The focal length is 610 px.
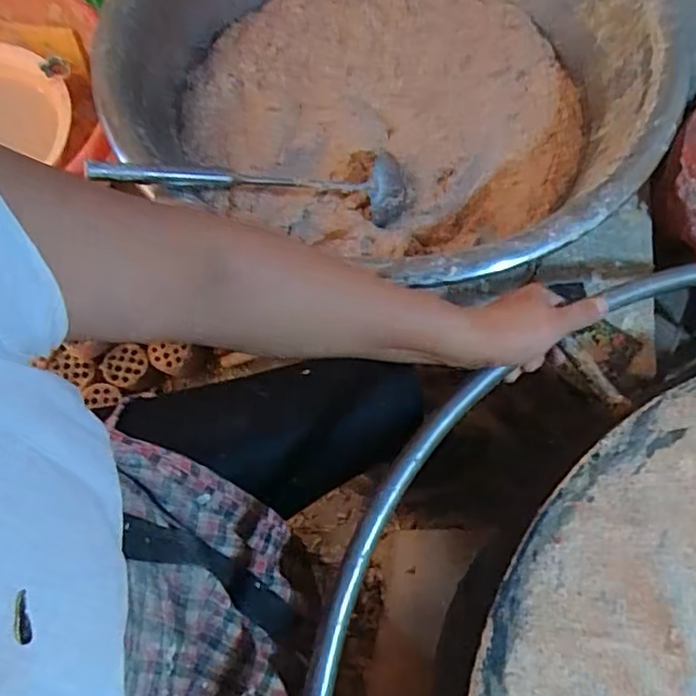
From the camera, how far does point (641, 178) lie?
0.57 m

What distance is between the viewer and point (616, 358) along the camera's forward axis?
2.244ft

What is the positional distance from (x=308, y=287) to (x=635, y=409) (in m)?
0.26

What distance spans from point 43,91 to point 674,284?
773 millimetres

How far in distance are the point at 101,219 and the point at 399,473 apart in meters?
0.27

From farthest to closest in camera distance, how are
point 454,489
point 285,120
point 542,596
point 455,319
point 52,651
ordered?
point 454,489
point 285,120
point 455,319
point 542,596
point 52,651

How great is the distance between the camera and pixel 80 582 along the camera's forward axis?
0.911 feet

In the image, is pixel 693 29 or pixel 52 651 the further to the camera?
pixel 693 29

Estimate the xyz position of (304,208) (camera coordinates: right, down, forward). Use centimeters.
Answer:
(-5.3, -16.8, 74.1)

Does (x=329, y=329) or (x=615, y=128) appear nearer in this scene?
(x=329, y=329)

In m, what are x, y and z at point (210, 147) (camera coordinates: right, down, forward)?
(-0.167, -0.244, 0.749)

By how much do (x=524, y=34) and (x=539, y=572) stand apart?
699 mm

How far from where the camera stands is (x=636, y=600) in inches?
15.81

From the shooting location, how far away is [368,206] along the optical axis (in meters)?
0.73

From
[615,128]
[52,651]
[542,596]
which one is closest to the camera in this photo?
[52,651]

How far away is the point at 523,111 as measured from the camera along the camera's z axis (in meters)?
0.76

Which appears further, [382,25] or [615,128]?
[382,25]

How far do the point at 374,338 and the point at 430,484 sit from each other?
2.700ft

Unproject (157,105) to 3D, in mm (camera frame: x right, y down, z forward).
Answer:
(-234, -298, 755)

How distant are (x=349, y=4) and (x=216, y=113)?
0.24 metres

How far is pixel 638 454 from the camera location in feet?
1.44

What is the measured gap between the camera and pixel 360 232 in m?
0.70

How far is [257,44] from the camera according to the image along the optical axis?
80.7cm
